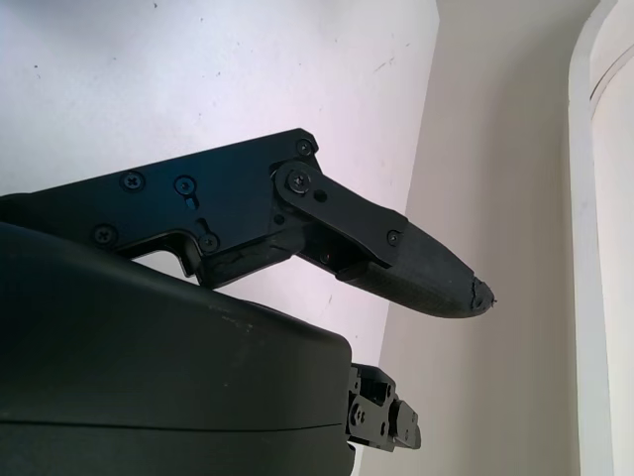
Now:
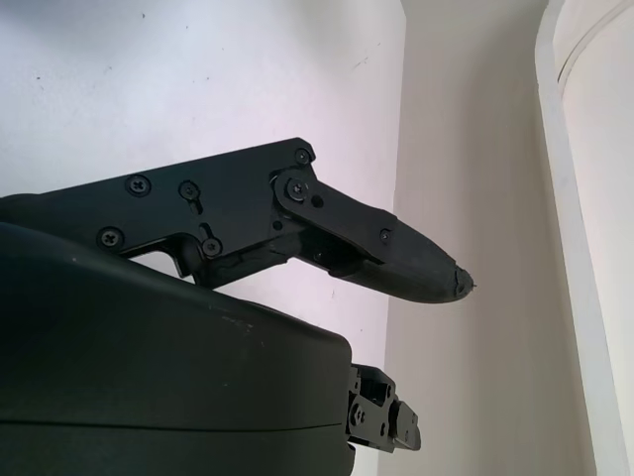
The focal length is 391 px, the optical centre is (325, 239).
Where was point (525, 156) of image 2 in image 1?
[546, 174]
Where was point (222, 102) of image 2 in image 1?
[232, 99]
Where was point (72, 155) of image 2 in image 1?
[67, 147]
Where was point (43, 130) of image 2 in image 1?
[37, 121]
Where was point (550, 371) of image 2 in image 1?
[545, 399]
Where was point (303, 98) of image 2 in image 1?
[320, 98]
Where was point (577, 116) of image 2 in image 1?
[607, 136]
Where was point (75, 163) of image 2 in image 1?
[70, 156]
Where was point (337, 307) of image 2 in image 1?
[333, 313]
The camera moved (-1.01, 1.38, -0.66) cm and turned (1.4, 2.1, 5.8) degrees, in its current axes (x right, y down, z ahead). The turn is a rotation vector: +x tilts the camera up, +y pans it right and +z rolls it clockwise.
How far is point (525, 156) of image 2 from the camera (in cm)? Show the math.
In image 1: (546, 174)
Lens distortion: small
Without the rotation = (546, 174) rotated by (-1.4, -2.1, -5.8) degrees = (520, 164)
Shift in y = 164 - 156 = 8 px, too small to triangulate
Estimated depth ≈ 57.0 cm
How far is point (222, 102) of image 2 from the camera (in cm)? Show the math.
In image 1: (232, 99)
Lens distortion: small
Without the rotation = (232, 99) rotated by (-1.4, -2.1, -5.8) degrees = (204, 119)
Shift in x = 204 - 222 = -18 px
Pixels from centre = 204 - 325 = -121 px
Depth = (focal length × move right - pixels from centre × move ahead) / shift = (391 × (-1.01) - (-121) × (-0.66)) / (-18) = (-394.91 - 79.86) / (-18) = -474.77 / (-18) = 26.4 cm
